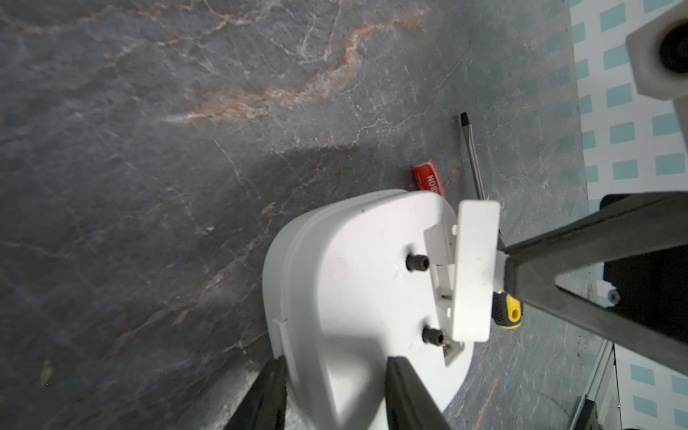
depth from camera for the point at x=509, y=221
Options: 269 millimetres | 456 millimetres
269 millimetres
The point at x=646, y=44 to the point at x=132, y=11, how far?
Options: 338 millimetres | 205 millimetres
205 millimetres
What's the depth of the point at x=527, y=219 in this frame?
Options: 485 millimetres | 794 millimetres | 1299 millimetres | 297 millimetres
297 millimetres
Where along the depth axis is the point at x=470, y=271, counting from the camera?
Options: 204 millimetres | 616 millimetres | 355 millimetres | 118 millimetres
118 millimetres
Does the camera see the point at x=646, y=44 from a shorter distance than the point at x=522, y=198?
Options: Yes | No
Yes
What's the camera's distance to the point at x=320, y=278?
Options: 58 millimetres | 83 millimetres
83 millimetres
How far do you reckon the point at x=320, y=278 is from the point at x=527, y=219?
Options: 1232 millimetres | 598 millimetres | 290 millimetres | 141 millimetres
290 millimetres
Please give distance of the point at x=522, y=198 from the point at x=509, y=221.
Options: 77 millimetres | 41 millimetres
41 millimetres
